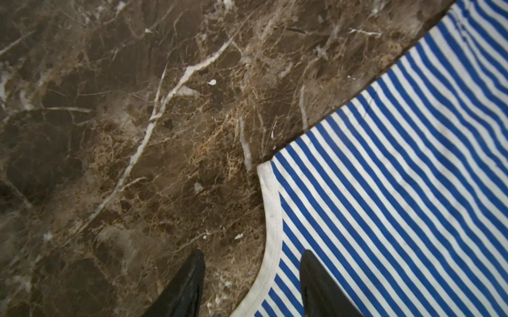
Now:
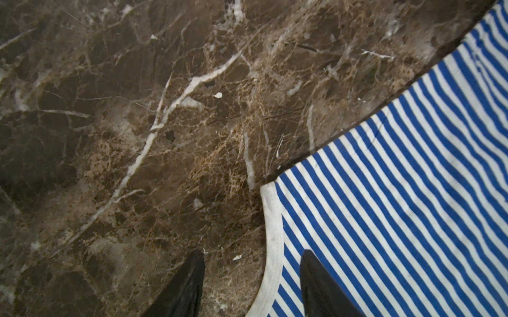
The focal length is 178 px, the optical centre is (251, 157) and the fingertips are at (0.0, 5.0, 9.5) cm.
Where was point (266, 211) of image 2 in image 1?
[263, 189]
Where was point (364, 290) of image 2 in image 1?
[364, 261]
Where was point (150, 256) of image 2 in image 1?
[156, 240]
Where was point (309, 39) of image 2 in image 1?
[298, 22]
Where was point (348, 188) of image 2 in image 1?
[342, 163]
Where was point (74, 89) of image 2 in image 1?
[75, 86]
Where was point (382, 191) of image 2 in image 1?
[375, 163]
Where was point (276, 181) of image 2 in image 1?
[272, 161]
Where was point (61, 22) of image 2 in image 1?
[59, 22]
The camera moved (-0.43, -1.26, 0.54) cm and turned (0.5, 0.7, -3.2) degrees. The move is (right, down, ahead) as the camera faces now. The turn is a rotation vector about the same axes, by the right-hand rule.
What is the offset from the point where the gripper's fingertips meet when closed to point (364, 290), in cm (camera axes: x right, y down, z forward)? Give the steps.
Same point in image 1: (364, 261)
Lens distortion: small
Corrected for the turn = (364, 261) rotated by (-0.5, -0.7, 3.2) degrees = (356, 268)
Disparity in y = 268 − 290 = -22 px
Pixels from centre = 268 − 157 = 111 px
Depth = (focal length × move down − pixels from centre × move ahead) / disparity = (178 × (-1.26) − 111 × 0.54) / (-22) = (-224.28 − 59.94) / (-22) = -284.22 / (-22) = 12.9 cm
Right of the camera ≈ 8.2 cm
Down from the camera ≈ 9.0 cm
Offset = (right, down, depth) − fingertips = (8.2, 9.0, 12.9) − (0.0, 5.0, 9.5) = (8.2, 4.0, 3.4) cm
Would the fingertips close on that exact spot? no
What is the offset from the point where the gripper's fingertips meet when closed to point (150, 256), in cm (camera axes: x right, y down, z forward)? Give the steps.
Same point in image 1: (156, 240)
Lens distortion: small
Corrected for the turn = (156, 240) rotated by (-0.5, -0.7, 3.2) degrees = (148, 237)
Disparity in y = 237 − 256 = -19 px
Pixels from centre = 237 − 157 = 80 px
Depth = (focal length × move down − pixels from centre × move ahead) / disparity = (178 × (-1.26) − 80 × 0.54) / (-19) = (-224.28 − 43.2) / (-19) = -267.48 / (-19) = 14.1 cm
Right of the camera ≈ -8.0 cm
Down from the camera ≈ 7.3 cm
Offset = (right, down, depth) − fingertips = (-8.0, 7.3, 14.1) − (0.0, 5.0, 9.5) = (-8.0, 2.3, 4.6) cm
Would the fingertips close on that exact spot? no
